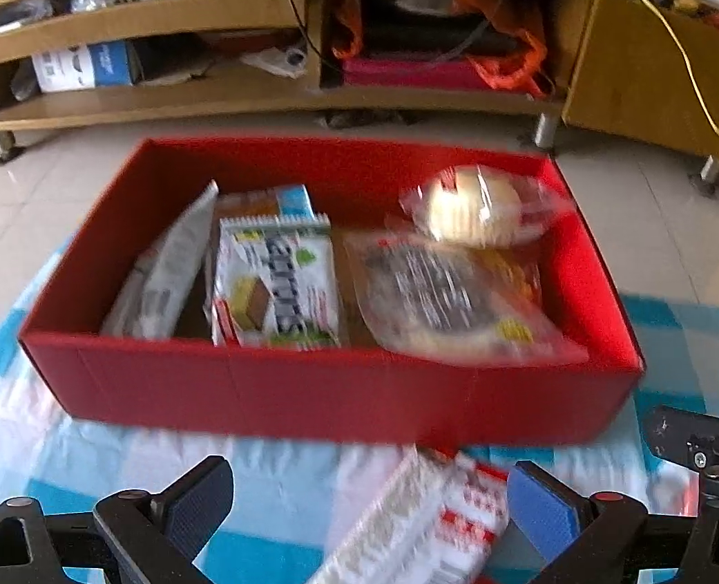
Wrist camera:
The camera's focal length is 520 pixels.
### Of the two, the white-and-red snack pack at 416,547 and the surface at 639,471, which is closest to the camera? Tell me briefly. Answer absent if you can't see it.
The white-and-red snack pack at 416,547.

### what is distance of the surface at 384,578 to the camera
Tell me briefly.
Maybe 185 millimetres.

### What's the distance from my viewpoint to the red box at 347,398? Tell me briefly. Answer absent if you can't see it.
Around 214 millimetres.

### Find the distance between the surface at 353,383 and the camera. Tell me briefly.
Roughly 207 millimetres.

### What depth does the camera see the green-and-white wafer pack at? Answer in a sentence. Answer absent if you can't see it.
I'd say 242 millimetres.

